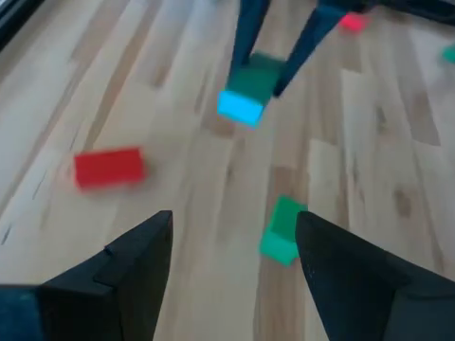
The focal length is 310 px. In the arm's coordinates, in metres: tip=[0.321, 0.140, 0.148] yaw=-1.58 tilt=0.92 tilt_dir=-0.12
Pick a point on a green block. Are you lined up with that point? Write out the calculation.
Green block: at (278, 242)
Where the gripper would land if it went straight down: (195, 304)
Gap right in the image ≈ 0.069 m
Gap up in the image ≈ 0.049 m
Image right, in the arm's axes = (cos(yaw), sin(yaw)) = (cos(-1.58), sin(-1.58)) = (-0.009, -1.000)
Image up, in the arm's axes = (-sin(yaw), cos(yaw)) = (1.000, -0.009)
Move = gap right × image right + gap up × image up = 0.069 × (-0.009, -1.000) + 0.049 × (1.000, -0.009) = (0.048, -0.069) m
Goal = tip + move = (0.321, 0.140) + (0.048, -0.069) = (0.369, 0.071) m
Distance to move = √(0.048² + (-0.069)²) = 0.084 m
Lined up (within 0.02 m)? 0.084 ≥ 0.02, so no
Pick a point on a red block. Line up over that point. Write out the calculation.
Red block: at (107, 167)
Where the gripper would land if it went straight down: (195, 304)
Gap right in the image ≈ -0.086 m
Gap up in the image ≈ 0.111 m
Image right, in the arm's axes = (cos(yaw), sin(yaw)) = (cos(-1.58), sin(-1.58)) = (-0.009, -1.000)
Image up, in the arm's axes = (-sin(yaw), cos(yaw)) = (1.000, -0.009)
Move = gap right × image right + gap up × image up = -0.086 × (-0.009, -1.000) + 0.111 × (1.000, -0.009) = (0.112, 0.085) m
Goal = tip + move = (0.321, 0.140) + (0.112, 0.085) = (0.433, 0.225) m
Distance to move = √(0.112² + 0.085²) = 0.141 m
Lined up before moving (within 0.02 m)? 0.141 ≥ 0.02, so no
